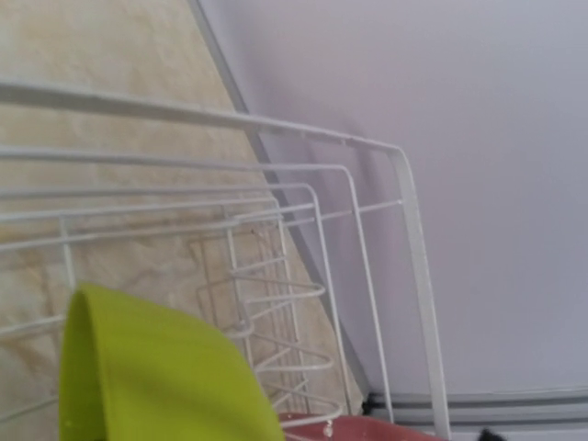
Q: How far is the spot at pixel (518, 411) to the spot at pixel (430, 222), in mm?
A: A straight line from the spot at pixel (518, 411) to the spot at pixel (430, 222) would be 235 mm long.
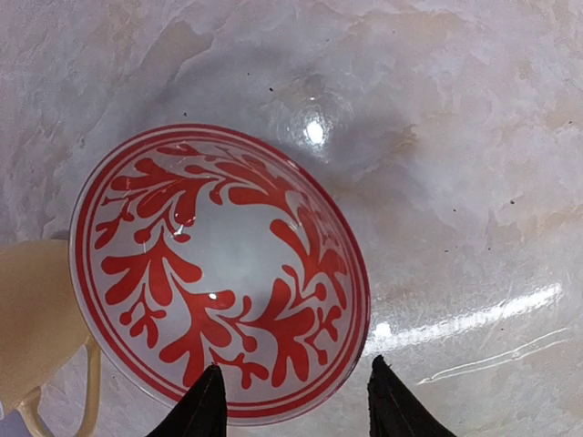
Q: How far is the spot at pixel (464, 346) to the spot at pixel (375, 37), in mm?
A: A straight line from the spot at pixel (464, 346) to the spot at pixel (375, 37) would be 164 mm long.
